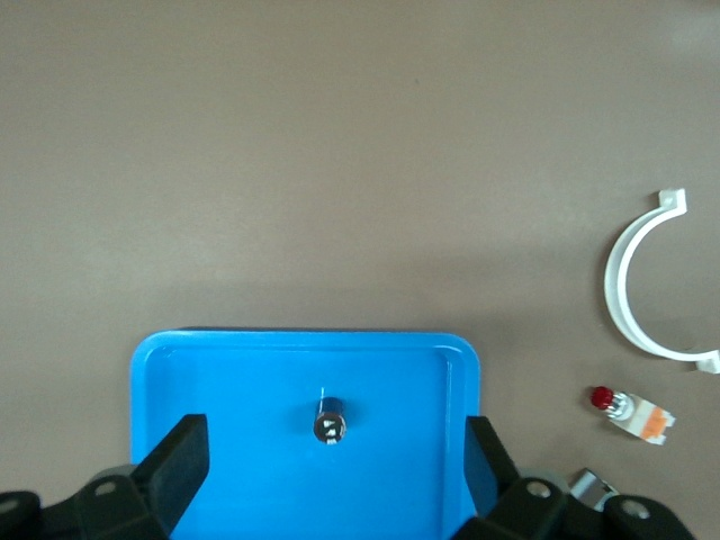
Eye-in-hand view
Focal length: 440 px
**Guess how far the capacitor at <329, 423> is from the lens. A rough figure will do.**
398 millimetres

**What's the z-distance of the tray floor at <226, 383> from the camera? A rough figure will do.**
440 millimetres

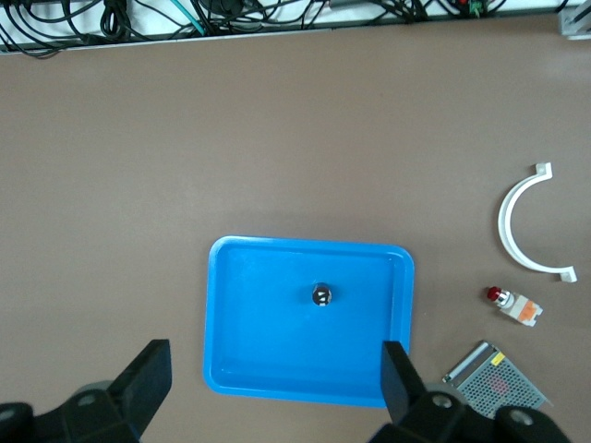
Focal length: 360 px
**Guess how far the tray at <222, 370> is from the lens. A rough figure will do.**
611 millimetres

**What's the z-distance of pixel <397, 307> from the camera? A rough figure will do.**
588 millimetres

